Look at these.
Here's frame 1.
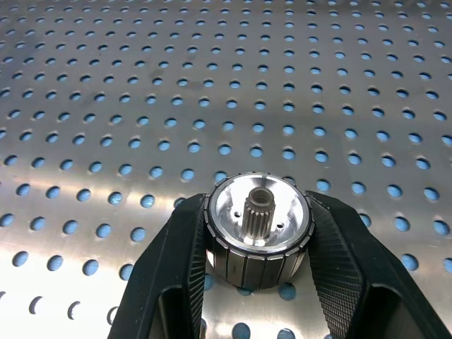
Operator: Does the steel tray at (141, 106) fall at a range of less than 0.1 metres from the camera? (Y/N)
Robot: N
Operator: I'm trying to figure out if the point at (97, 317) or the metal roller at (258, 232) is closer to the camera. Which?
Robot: the metal roller at (258, 232)
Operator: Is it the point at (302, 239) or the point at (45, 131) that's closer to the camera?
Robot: the point at (302, 239)
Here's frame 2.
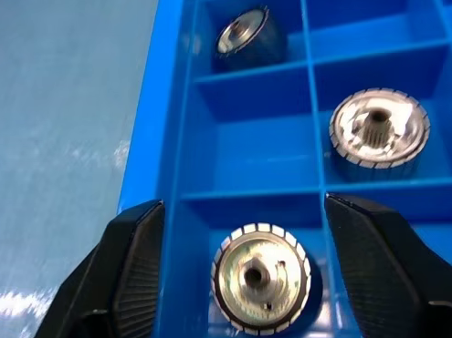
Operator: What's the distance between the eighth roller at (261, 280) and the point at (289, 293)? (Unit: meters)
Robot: 0.010 metres
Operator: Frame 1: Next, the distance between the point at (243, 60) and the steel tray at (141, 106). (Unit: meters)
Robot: 0.081 metres
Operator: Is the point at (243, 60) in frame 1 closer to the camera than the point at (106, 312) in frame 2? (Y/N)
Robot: N
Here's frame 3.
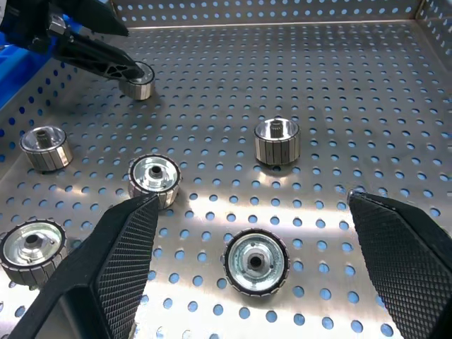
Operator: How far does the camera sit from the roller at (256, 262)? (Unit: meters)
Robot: 0.164 metres
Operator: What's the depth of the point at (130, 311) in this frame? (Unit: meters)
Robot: 0.073 metres
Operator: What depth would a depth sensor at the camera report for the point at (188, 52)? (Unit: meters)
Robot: 0.382 metres
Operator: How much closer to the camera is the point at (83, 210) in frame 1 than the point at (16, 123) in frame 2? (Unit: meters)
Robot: 0.113 metres
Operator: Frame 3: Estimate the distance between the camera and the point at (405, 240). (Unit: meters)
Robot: 0.072 metres
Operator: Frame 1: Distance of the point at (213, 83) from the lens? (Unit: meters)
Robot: 0.190 metres
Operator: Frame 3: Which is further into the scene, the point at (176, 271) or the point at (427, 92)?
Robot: the point at (427, 92)
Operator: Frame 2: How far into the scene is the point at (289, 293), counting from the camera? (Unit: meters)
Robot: 0.129 metres
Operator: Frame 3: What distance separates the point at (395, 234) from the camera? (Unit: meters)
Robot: 0.075 metres
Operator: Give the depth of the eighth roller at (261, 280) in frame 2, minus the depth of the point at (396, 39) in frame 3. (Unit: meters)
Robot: -0.230 metres
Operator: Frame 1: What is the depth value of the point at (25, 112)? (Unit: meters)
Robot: 0.179 metres
